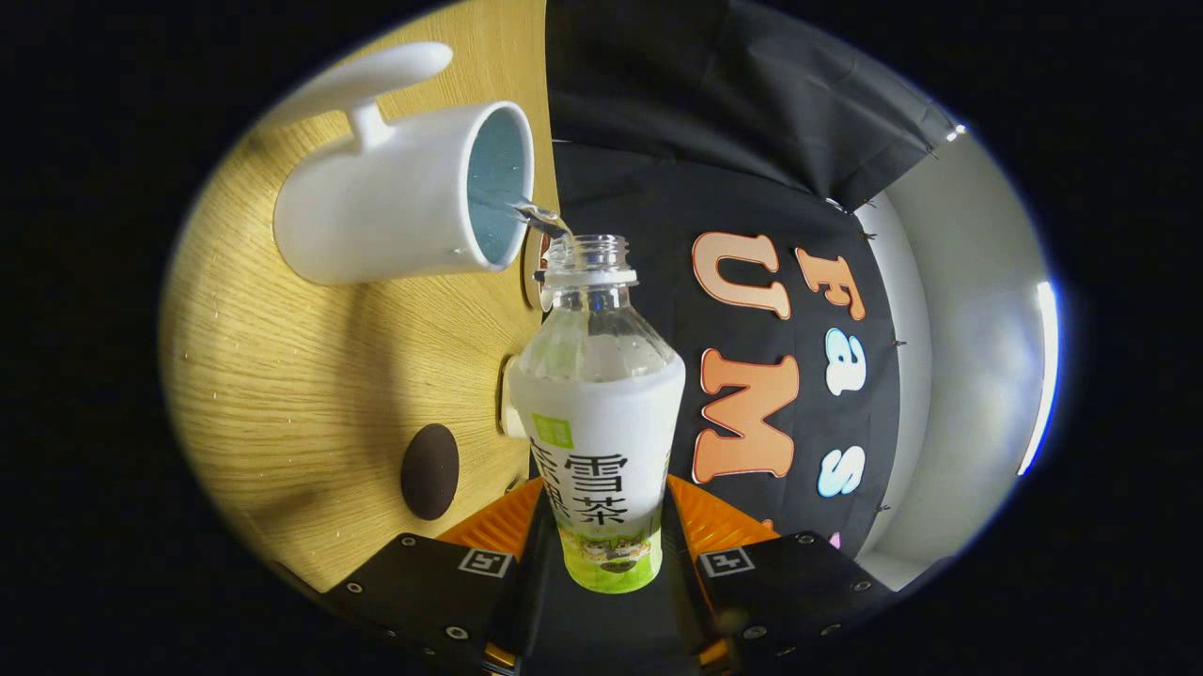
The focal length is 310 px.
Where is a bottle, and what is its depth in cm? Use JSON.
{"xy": [599, 369], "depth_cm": 8.1}
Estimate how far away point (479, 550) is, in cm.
6.8
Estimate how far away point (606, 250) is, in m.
0.085
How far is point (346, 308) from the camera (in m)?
0.132
